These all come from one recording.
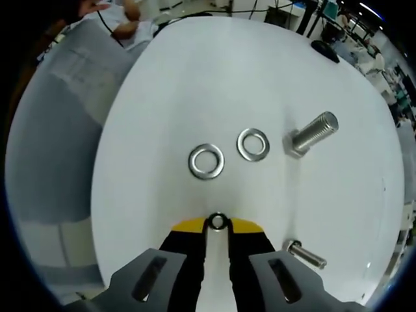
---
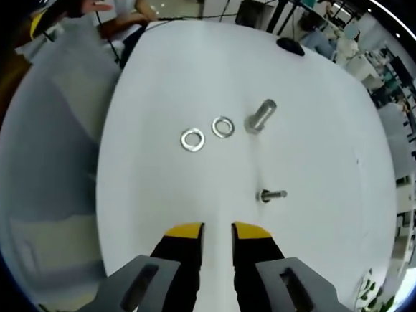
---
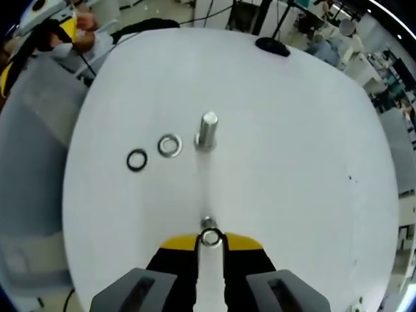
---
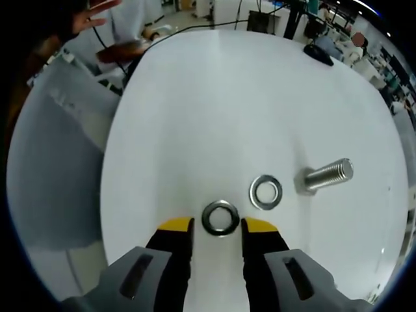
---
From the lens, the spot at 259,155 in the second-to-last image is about 231mm away.
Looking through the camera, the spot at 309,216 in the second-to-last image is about 206mm away.
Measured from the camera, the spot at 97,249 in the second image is 160mm away.
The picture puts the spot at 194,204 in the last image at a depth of 125mm.
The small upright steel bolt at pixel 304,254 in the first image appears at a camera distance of 78mm.
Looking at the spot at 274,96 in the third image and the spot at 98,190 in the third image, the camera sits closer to the spot at 98,190 in the third image.
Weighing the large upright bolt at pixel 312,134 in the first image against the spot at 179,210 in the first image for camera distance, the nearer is the large upright bolt at pixel 312,134 in the first image.
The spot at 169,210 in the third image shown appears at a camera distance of 190mm.
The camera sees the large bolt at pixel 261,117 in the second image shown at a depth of 200mm.
